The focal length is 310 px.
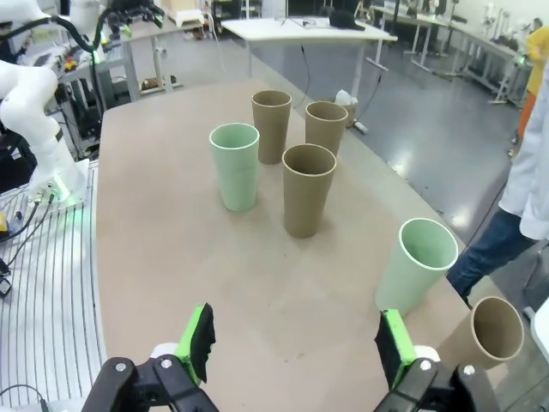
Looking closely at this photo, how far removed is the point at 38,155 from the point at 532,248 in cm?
275.2

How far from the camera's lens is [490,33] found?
3.214 m

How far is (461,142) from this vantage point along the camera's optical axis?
253.4 centimetres

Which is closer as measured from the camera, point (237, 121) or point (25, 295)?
point (25, 295)

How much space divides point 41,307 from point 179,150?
1.799ft

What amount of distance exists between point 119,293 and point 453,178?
2.395 meters

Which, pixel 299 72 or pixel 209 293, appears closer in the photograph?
pixel 209 293

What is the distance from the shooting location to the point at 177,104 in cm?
96.2

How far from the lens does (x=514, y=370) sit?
1.116 metres

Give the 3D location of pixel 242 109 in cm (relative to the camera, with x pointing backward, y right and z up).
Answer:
(-92.5, -10.2, 33.3)

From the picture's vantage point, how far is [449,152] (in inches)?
94.45

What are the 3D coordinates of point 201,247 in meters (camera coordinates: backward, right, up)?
(-0.555, -0.136, -0.059)

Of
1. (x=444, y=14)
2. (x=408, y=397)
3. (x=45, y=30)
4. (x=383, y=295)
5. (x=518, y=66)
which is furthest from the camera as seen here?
(x=444, y=14)

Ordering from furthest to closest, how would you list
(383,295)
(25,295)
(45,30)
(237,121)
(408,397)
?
(45,30)
(237,121)
(25,295)
(383,295)
(408,397)

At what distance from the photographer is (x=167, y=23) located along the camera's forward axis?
1.915 metres

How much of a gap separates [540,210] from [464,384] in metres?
0.918

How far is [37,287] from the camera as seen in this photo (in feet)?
2.013

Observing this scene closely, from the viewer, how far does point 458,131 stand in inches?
105.54

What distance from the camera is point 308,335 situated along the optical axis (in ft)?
1.456

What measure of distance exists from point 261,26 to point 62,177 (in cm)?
168.7

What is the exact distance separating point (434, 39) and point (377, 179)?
4150mm

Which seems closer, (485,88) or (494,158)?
(494,158)

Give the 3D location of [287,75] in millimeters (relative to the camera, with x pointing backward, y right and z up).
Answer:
(-3408, 156, 1663)
